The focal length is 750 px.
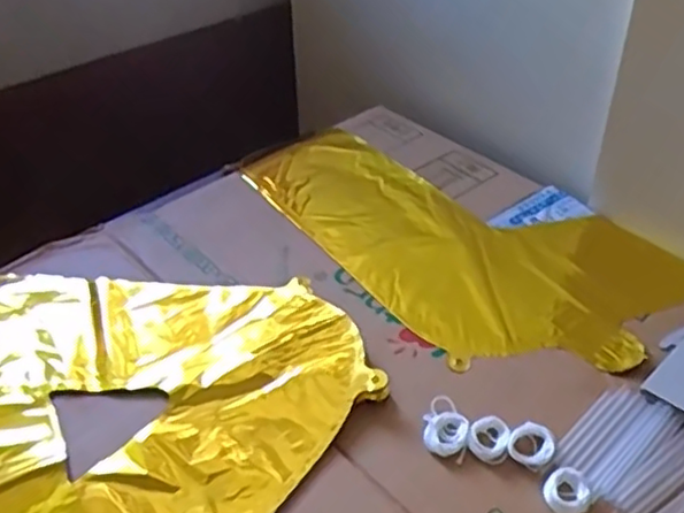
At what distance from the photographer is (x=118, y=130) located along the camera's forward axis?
38.81 inches

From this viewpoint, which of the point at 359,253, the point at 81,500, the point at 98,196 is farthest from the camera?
the point at 98,196

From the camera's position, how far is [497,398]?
49.1 cm

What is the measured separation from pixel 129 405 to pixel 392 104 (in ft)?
2.528

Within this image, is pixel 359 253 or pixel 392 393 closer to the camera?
pixel 392 393

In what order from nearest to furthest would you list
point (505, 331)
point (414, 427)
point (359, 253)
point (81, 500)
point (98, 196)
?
point (81, 500) → point (414, 427) → point (505, 331) → point (359, 253) → point (98, 196)

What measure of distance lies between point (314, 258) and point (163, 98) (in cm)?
53.3

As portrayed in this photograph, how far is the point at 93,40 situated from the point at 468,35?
56.0cm

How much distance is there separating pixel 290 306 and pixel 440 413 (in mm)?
131

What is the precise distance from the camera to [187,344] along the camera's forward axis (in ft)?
1.695

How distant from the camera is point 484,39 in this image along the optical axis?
44.39 inches

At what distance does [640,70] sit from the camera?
0.568 m

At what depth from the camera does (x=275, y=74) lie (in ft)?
3.780

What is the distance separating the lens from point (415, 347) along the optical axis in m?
0.525

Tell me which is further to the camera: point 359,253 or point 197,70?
point 197,70

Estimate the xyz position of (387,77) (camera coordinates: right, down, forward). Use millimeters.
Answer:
(68, -266, 1115)

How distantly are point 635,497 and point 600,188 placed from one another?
0.286m

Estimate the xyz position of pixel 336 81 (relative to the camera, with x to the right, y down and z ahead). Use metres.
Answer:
(-0.008, -0.250, 1.070)

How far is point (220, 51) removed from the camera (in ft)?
3.496

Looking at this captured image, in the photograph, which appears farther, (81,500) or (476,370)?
(476,370)

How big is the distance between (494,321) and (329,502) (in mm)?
184

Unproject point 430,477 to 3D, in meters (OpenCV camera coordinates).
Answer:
(0.052, 0.130, 0.445)

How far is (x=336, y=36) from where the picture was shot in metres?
1.032
